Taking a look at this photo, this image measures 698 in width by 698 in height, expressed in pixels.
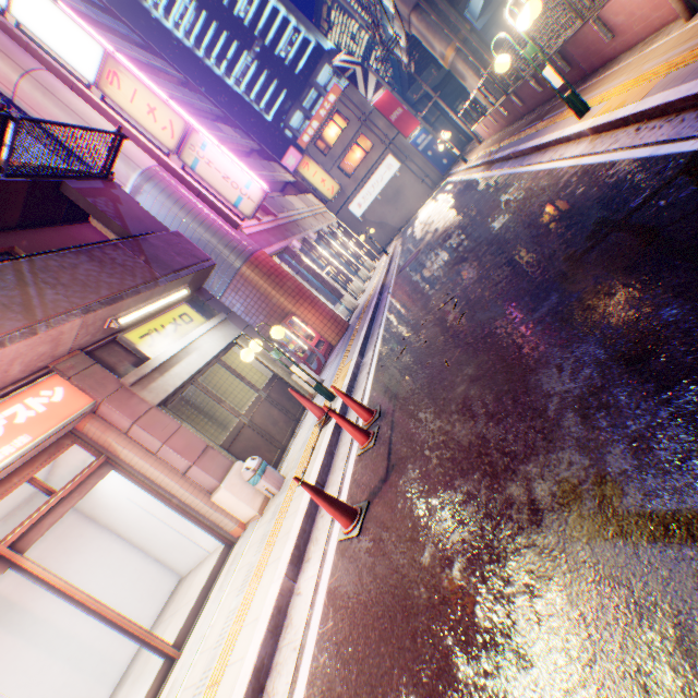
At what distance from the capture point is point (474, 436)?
10.3ft

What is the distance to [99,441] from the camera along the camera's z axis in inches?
226

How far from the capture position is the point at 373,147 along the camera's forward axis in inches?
1281

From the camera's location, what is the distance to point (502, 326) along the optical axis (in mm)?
4117

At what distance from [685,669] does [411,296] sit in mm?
8570

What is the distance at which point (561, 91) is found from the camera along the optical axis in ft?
34.5

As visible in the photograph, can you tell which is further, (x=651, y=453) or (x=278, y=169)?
(x=278, y=169)

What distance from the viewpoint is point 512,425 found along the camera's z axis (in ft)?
9.32

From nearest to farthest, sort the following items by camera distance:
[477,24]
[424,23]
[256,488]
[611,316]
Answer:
1. [611,316]
2. [256,488]
3. [424,23]
4. [477,24]

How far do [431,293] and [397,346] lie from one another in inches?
63.3

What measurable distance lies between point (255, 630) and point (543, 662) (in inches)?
117

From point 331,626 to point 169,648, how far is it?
3229 millimetres

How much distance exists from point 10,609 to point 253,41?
7098cm

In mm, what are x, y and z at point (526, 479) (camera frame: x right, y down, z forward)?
(1204, 885, 2371)

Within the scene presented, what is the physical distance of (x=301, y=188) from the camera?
25.5 metres

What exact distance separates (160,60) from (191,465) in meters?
28.5

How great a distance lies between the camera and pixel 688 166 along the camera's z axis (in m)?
3.29

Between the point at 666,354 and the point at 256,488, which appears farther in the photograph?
the point at 256,488

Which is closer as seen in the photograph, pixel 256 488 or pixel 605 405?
pixel 605 405

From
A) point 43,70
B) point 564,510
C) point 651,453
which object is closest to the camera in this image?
point 651,453

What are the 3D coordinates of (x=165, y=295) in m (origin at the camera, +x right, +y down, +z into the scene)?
(-3.92, -1.15, 7.44)

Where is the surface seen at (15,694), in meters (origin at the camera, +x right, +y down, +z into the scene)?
(-5.07, 5.25, 5.31)

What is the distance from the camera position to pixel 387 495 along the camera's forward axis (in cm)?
364
